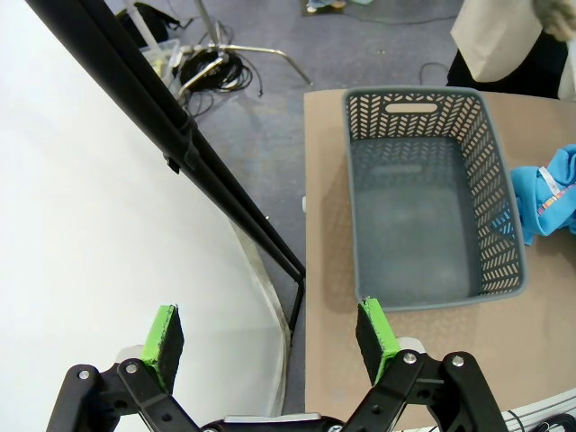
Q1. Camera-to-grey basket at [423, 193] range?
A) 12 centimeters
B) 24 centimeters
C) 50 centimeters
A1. C

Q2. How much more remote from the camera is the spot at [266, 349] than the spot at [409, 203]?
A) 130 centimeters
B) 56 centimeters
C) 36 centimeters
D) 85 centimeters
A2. B

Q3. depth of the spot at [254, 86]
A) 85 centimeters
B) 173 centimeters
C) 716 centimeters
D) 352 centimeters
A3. B

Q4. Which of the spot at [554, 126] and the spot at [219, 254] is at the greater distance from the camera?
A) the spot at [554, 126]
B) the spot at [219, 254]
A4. B

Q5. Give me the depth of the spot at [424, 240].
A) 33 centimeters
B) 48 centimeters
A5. B

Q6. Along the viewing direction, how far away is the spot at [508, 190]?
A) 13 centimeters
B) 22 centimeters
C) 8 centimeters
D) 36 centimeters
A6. D

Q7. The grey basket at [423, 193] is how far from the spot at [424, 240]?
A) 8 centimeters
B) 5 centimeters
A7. A

